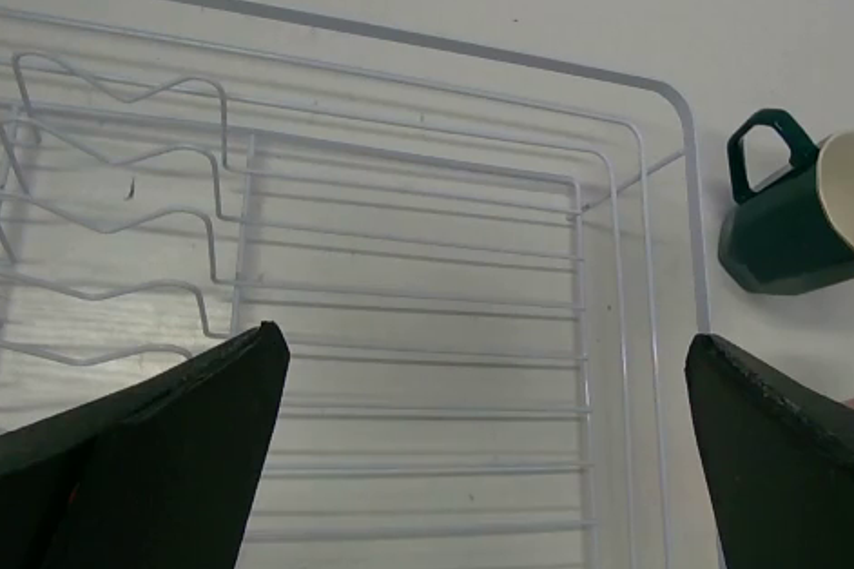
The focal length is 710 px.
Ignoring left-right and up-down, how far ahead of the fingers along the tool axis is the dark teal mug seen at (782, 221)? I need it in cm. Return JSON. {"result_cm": 20.2}
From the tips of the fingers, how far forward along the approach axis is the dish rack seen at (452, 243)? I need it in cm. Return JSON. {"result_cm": 19.5}
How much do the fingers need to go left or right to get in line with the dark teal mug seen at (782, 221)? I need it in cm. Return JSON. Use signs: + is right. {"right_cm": 16.1}
